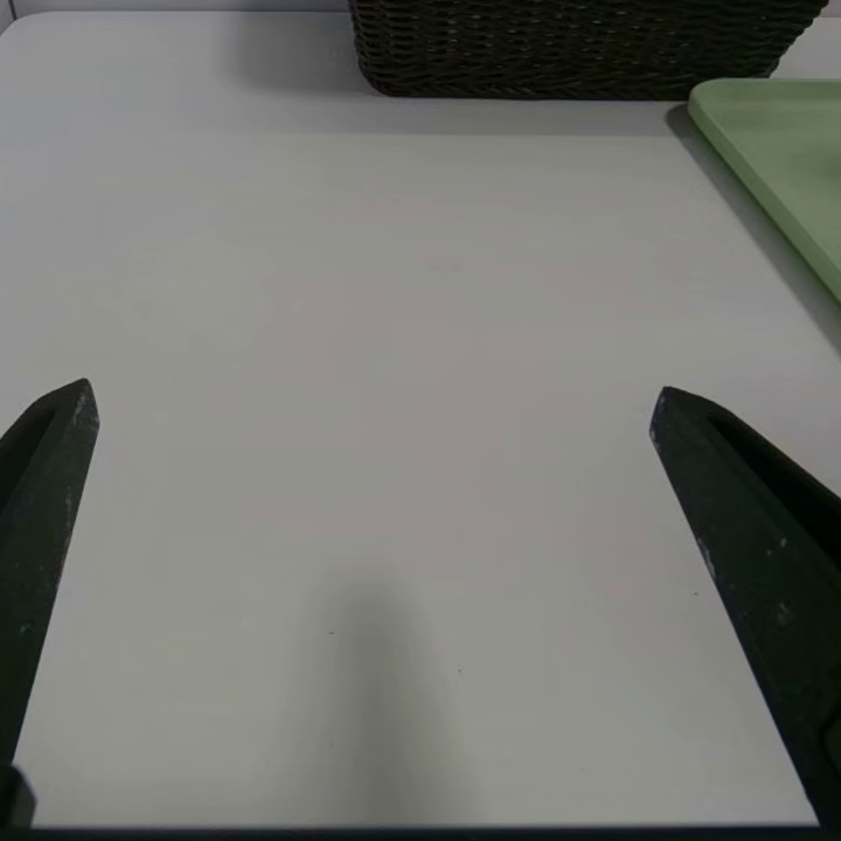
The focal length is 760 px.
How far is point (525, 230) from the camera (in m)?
0.336
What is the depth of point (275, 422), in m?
0.252
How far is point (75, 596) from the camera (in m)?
0.205
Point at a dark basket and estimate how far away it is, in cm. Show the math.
Position in the image: (442, 48)
Edge pixels: (358, 49), (785, 49)
Apparent span = 785 - 358 = 427 px
Physical span ≈ 23.4 cm
Depth = focal length × physical span / apparent span = 760 × 23.4 / 427 = 41.6 cm
